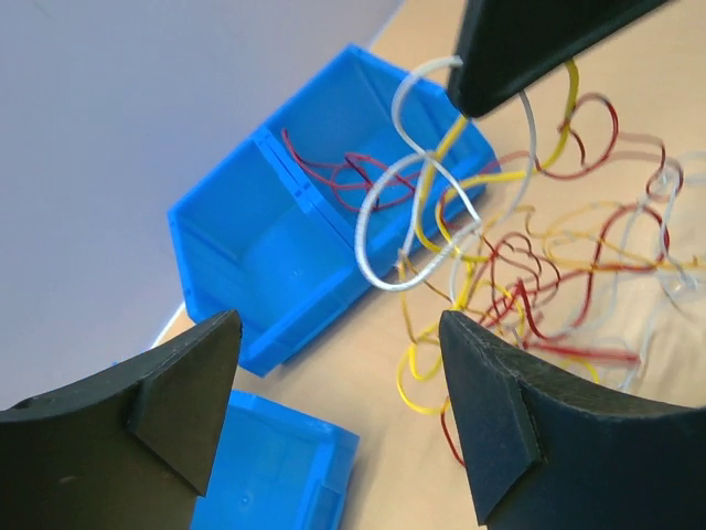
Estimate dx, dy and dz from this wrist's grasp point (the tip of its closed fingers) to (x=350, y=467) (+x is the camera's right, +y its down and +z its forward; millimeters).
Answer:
(1, 132, 175)

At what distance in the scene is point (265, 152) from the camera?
1.558 feet

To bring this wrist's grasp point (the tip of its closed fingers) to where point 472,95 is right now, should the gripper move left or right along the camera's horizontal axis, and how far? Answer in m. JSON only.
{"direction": "right", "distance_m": 0.042}

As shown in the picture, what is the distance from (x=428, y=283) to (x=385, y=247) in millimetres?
55

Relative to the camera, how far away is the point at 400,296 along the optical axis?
0.42 metres

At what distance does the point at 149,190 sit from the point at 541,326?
0.48m

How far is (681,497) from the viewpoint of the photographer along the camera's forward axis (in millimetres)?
46

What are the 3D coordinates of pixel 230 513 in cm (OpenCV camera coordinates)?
(-11.3, 21.7, 38.3)

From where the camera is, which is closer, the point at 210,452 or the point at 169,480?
the point at 169,480

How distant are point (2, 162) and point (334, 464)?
0.45 meters

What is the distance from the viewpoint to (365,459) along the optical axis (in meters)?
0.35

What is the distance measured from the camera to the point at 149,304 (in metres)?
0.59

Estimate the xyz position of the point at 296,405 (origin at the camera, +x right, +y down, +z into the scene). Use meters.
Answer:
(-0.057, 0.129, 0.413)

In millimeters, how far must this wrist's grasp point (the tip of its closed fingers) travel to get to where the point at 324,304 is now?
254

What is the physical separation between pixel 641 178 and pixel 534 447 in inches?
14.15

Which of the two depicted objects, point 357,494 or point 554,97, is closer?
point 357,494

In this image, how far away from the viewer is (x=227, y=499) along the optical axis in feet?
1.29

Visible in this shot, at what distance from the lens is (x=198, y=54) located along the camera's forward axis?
1.784ft

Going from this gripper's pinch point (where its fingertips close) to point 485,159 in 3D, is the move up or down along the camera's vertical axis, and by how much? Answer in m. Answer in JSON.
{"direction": "up", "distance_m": 0.115}

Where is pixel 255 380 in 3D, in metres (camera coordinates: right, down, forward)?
(-0.107, 0.116, 0.458)

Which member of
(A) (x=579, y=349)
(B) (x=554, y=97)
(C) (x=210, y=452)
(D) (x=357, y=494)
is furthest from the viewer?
(B) (x=554, y=97)

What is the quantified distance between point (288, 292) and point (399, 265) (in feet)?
0.50

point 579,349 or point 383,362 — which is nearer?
point 579,349

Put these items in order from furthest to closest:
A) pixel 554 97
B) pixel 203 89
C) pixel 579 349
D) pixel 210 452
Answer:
pixel 203 89 > pixel 554 97 > pixel 579 349 > pixel 210 452

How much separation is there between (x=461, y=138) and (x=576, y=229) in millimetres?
127

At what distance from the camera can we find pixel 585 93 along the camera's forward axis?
42.7 cm

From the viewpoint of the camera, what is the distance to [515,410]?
0.08m
